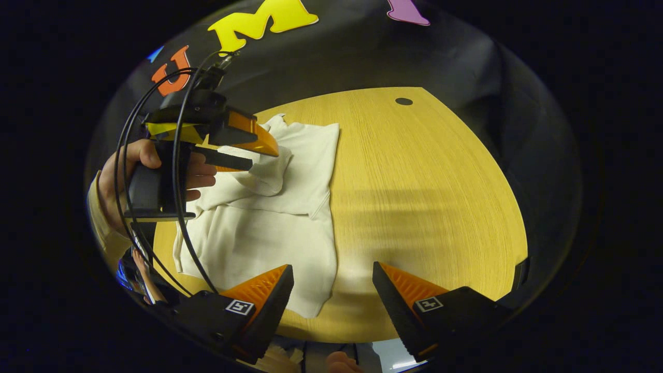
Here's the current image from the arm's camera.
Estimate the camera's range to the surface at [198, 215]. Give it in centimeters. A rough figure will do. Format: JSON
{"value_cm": 30}

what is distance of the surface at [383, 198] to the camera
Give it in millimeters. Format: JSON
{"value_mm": 252}

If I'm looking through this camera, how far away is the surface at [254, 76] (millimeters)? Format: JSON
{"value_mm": 401}

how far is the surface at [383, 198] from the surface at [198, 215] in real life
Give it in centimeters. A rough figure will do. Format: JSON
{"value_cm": 41}

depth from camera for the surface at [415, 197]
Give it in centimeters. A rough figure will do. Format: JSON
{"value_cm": 24}

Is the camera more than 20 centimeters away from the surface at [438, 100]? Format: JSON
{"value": true}

